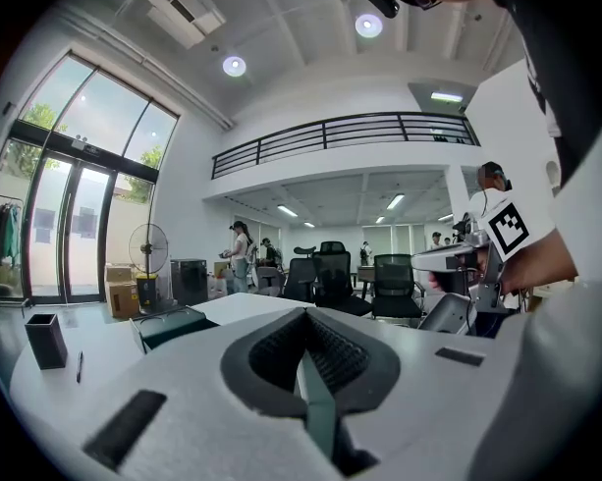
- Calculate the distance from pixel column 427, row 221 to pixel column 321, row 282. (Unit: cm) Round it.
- Roughly 566cm
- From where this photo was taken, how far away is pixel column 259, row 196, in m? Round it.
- Roughly 4.30m
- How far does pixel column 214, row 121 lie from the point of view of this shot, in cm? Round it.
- Roughly 342cm
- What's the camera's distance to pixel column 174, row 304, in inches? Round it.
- Roughly 89in
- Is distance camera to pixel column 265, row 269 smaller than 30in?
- Nope
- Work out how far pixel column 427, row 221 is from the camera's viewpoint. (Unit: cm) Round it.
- Roughly 470cm
